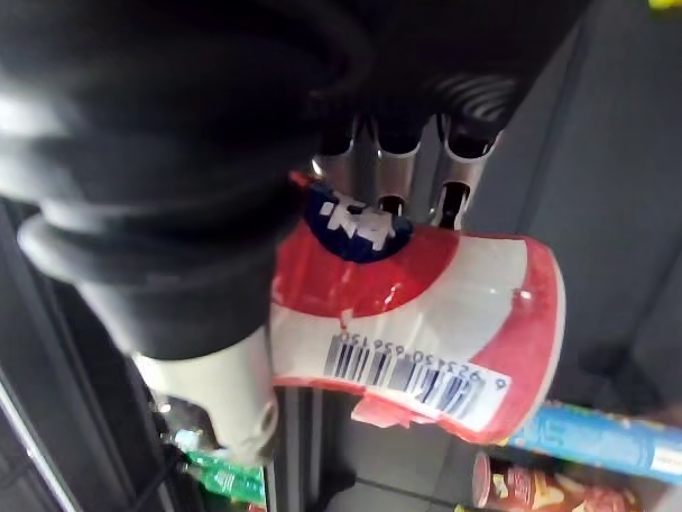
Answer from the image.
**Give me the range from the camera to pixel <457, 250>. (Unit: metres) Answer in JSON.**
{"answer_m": 0.09}

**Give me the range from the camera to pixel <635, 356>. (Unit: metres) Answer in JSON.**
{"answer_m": 0.45}

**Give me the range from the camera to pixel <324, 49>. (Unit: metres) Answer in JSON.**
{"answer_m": 0.06}

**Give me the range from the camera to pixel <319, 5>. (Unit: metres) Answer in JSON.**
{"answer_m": 0.05}

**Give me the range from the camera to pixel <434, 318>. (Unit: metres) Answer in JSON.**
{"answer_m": 0.09}

